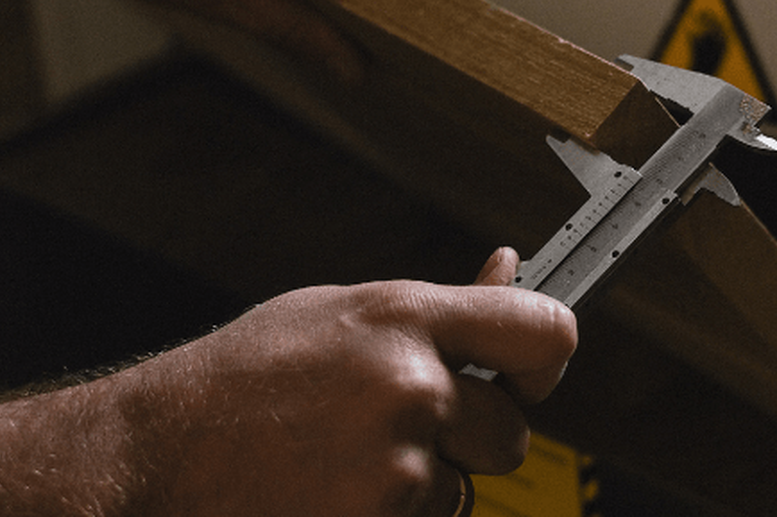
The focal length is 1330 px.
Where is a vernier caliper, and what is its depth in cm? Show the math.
Position in the image: (645, 185)
Edges: (534, 288), (734, 88)
Size in pixels = √((734 - 534)² + (288 - 88)²) = 283 px
True size ≈ 10.6 cm
Depth = focal length × true size / size in pixels = 1330 × 10.6 / 283 = 49.8 cm
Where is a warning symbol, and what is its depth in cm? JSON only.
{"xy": [715, 38], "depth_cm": 72.3}
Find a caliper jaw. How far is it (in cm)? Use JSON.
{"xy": [700, 97], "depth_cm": 51.9}
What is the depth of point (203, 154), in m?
0.825
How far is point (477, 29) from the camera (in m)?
0.545
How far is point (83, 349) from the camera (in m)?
0.832
